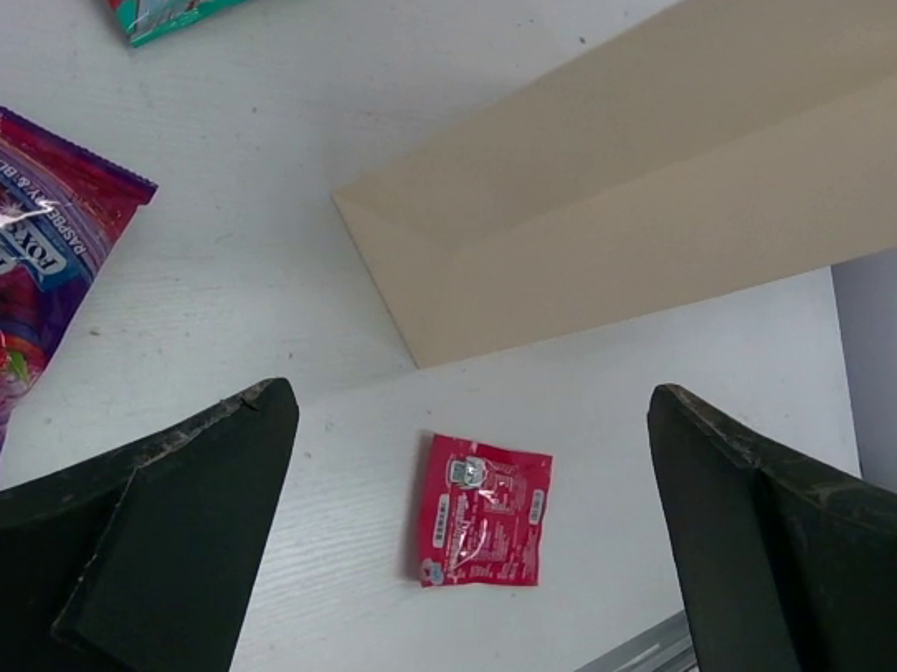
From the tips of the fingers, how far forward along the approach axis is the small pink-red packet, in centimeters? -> 9.1 cm
